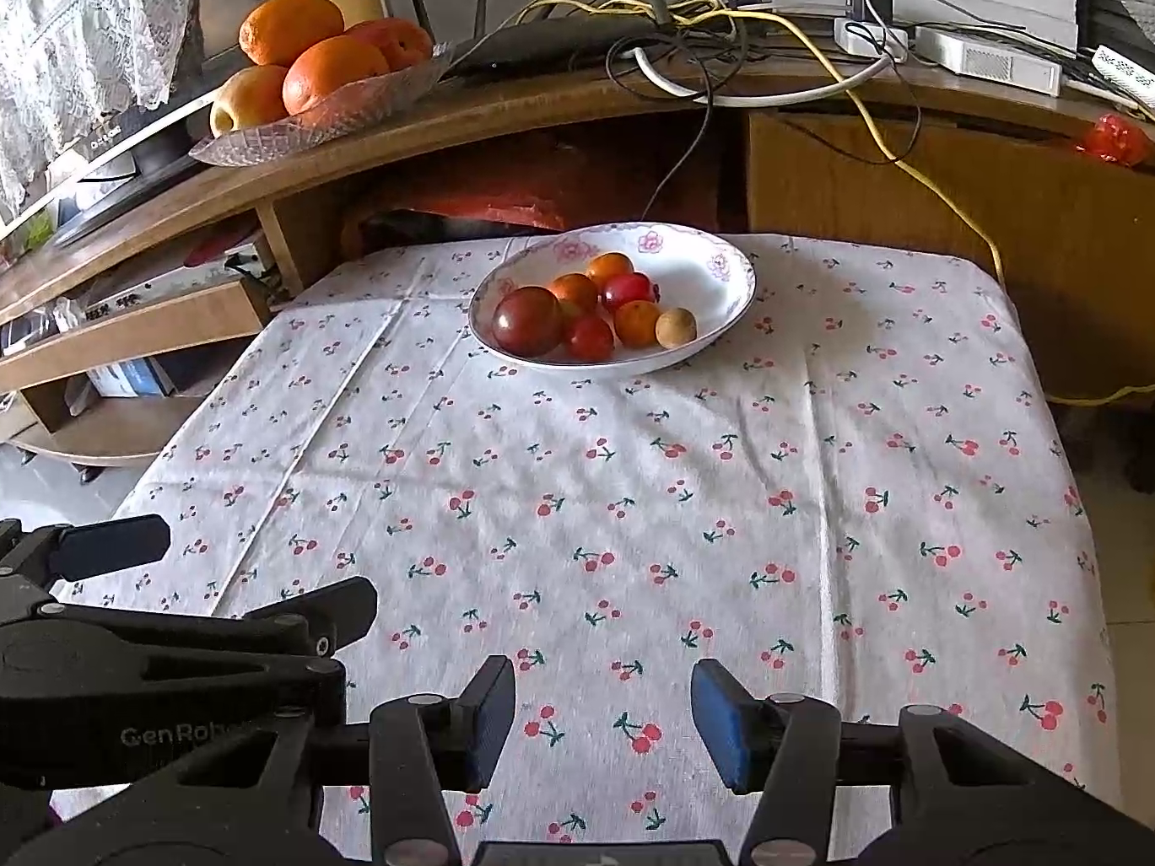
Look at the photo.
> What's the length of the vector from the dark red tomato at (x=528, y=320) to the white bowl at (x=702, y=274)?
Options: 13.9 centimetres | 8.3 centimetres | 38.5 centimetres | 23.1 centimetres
13.9 centimetres
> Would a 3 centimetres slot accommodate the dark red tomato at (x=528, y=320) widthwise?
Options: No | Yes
No
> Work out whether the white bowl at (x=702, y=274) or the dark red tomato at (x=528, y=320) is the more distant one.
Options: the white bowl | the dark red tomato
the white bowl
